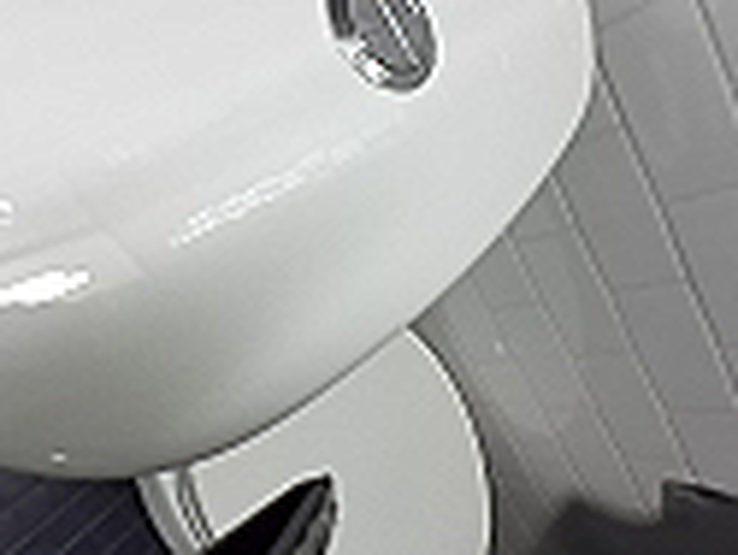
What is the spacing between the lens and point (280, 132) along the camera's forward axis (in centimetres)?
19.7

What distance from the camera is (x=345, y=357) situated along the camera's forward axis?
210 millimetres

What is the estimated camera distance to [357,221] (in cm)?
21.3

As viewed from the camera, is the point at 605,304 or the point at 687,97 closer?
the point at 687,97

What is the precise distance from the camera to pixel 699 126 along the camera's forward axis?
404 mm

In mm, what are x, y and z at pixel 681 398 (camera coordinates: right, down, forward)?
(333, 129, 542)

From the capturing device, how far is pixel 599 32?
16.35 inches

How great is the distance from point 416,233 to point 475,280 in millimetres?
421

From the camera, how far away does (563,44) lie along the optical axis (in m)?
0.330

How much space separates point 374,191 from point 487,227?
0.074 m

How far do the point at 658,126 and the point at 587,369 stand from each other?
29.3cm

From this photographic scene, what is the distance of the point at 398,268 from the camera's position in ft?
0.741

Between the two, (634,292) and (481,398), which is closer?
(634,292)

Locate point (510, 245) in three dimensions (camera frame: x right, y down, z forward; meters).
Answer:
(0.156, -0.036, 0.577)

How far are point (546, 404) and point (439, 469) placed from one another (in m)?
0.166

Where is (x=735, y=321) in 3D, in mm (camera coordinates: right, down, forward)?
(334, 40, 464)

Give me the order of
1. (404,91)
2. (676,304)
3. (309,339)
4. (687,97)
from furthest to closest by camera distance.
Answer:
(676,304), (687,97), (404,91), (309,339)

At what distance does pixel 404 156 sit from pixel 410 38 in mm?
55

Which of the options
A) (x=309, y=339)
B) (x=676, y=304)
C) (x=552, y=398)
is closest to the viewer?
(x=309, y=339)

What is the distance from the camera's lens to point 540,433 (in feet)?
2.368

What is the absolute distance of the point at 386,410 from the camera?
65.9 cm

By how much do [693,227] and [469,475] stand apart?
45.0 centimetres

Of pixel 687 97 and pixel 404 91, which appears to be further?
pixel 687 97
